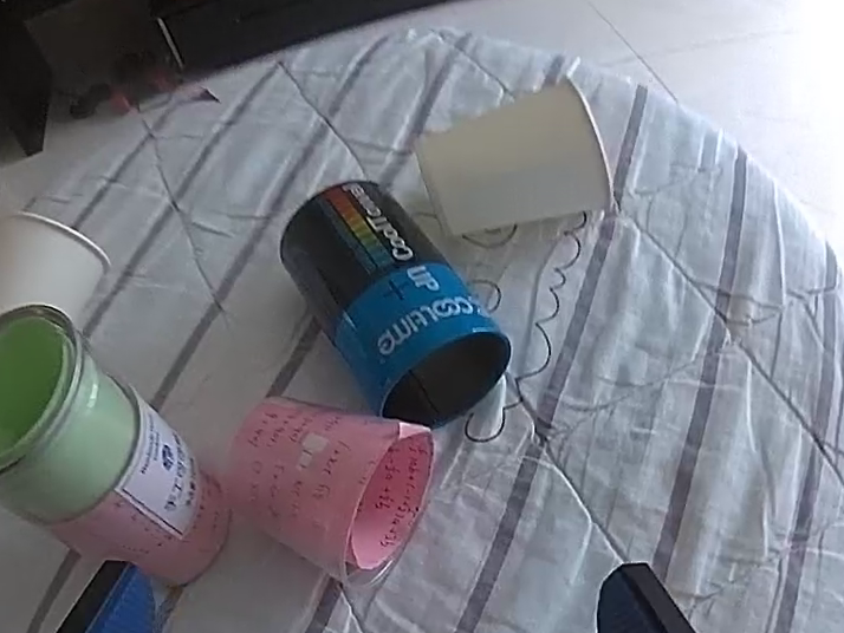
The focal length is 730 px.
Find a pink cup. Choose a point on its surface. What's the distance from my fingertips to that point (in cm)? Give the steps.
Where the fingertips would meet: at (377, 589), depth ≈ 12.9 cm
Pink cup: at (329, 482), depth ≈ 26.7 cm
Forward = object depth − fingertip depth = 26.7 − 12.9 = 13.8 cm
Right of the fingertips ≈ -1.7 cm
Down from the fingertips ≈ -0.2 cm
Straight-line distance = √(forward² + right² + down²) = √(13.8² + (-1.7)² + (-0.2)²) = 13.9 cm
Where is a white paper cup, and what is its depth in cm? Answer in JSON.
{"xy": [526, 162], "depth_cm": 33.0}
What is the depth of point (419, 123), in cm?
42.9
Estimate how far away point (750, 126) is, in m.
1.302
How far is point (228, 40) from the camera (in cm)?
159.7
